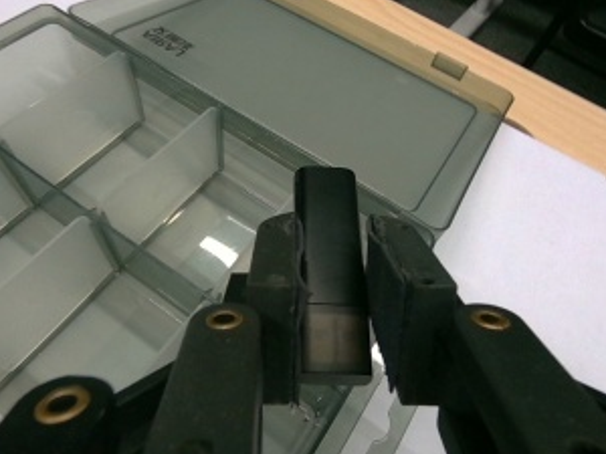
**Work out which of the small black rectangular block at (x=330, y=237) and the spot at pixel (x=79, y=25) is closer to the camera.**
The small black rectangular block at (x=330, y=237)

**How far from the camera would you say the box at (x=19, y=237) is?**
17.5 cm

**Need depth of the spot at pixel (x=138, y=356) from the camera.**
15.8 cm

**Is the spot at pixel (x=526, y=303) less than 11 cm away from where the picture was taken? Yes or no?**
No

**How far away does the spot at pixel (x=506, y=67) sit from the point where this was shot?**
31.1 cm

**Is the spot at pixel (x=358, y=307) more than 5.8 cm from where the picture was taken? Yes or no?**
Yes

